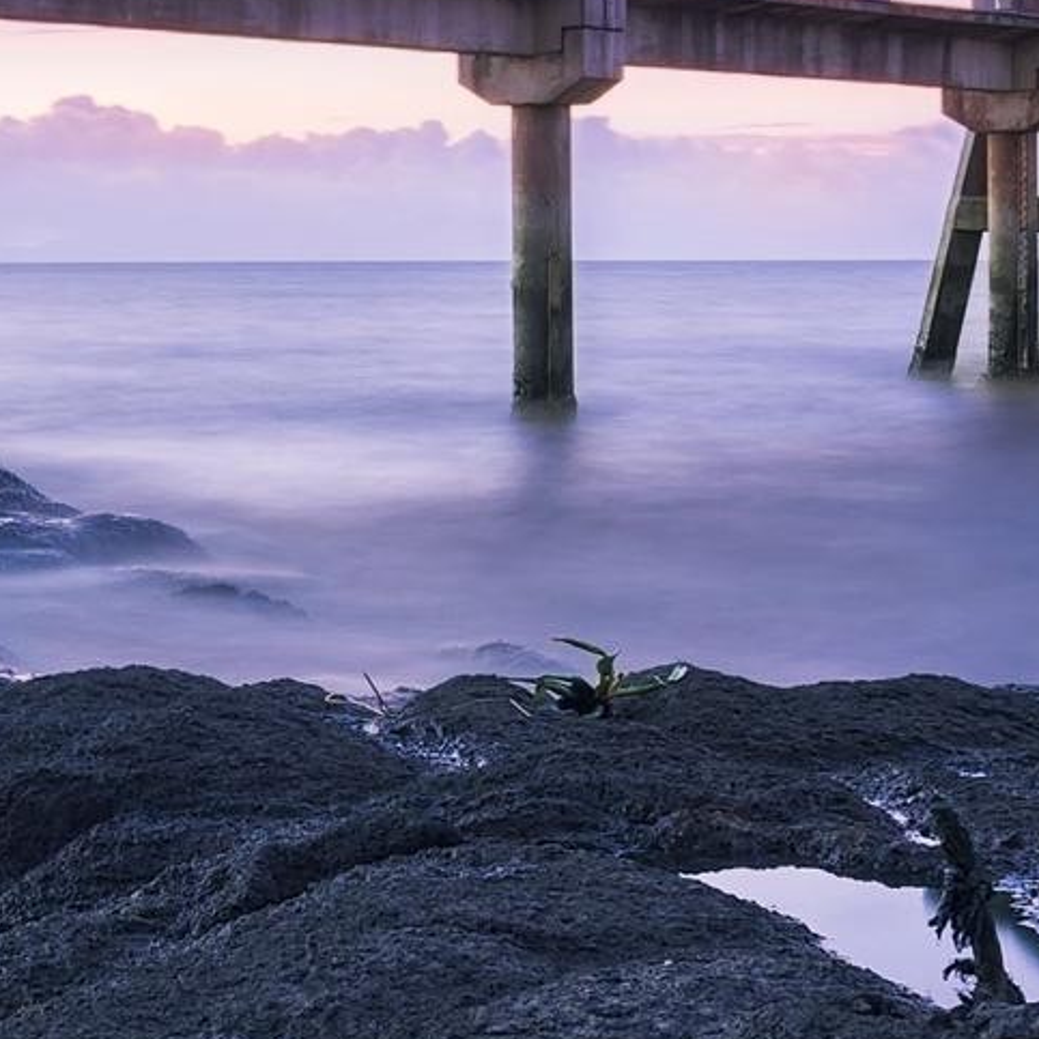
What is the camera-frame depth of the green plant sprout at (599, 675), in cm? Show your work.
Opposite edges: (510, 686), (689, 670)
Actual span parallel to the image plane: about 40.8 cm
Apparent span = sqrt((689 - 510)^2 + (686 - 670)^2) = 180 px
Focal length: about 2760 px
Distance from the camera = focal length * actual span / apparent span = 2760 * 40.8 / 180 = 625.6 cm
